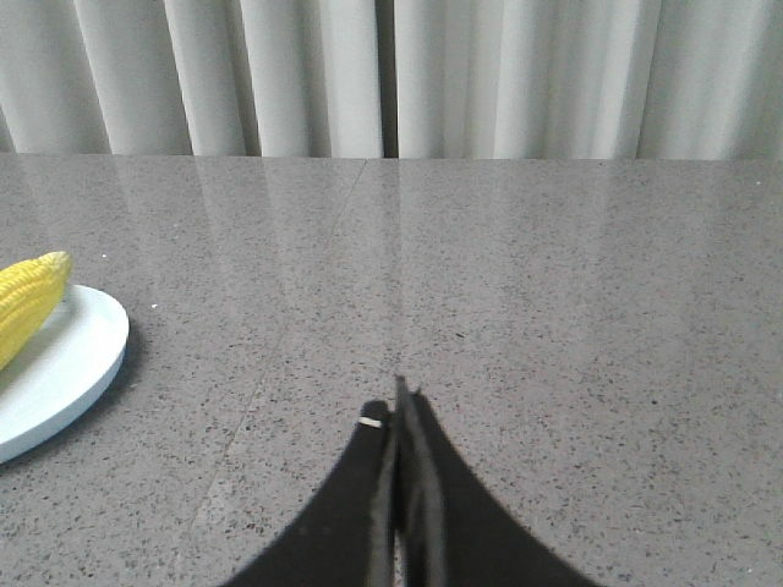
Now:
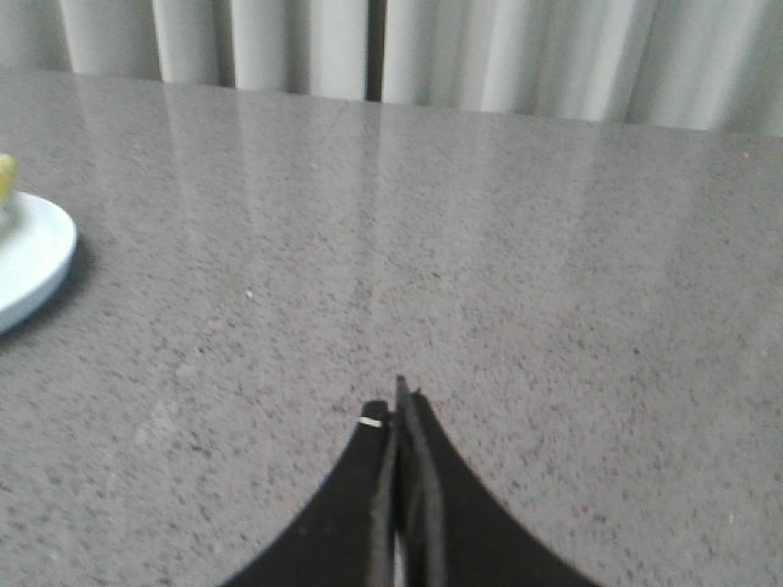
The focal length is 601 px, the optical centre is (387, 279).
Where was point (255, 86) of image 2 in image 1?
[278, 152]
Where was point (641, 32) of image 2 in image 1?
[644, 72]
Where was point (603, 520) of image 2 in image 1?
[627, 579]
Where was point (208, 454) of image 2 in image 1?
[261, 530]
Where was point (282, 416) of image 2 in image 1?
hidden
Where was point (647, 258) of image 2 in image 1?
[662, 303]
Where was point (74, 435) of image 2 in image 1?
[142, 520]
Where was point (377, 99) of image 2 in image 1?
[394, 156]
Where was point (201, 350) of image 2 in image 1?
[247, 427]
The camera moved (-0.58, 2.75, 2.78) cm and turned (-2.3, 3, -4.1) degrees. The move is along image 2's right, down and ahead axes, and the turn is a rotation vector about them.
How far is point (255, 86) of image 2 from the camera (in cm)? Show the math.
In image 1: (278, 152)
Lens distortion: small
With the camera's turn undone = (278, 152) rotated by (2.3, -3, 4.1) degrees = (254, 116)
Disparity in y = 116 - 86 = 30 px
Pixels from centre = 116 - 279 = -163 px
Depth = (focal length · move down - pixels from centre · move ahead) / disparity = (601 · 2.75 - (-163) · 2.78) / 30 = (1652.75 - (-453.14)) / 30 = 2105.89 / 30 = 70.2 cm
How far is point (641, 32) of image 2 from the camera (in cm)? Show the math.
In image 1: (644, 72)
Lens distortion: small
With the camera's turn undone = (644, 72) rotated by (2.3, -3, 4.1) degrees = (626, 67)
Disparity in y = 67 - 32 = 35 px
Pixels from centre = 67 - 279 = -212 px
Depth = (focal length · move down - pixels from centre · move ahead) / disparity = (601 · 2.75 - (-212) · 2.78) / 35 = (1652.75 - (-589.36)) / 35 = 2242.11 / 35 = 64.1 cm
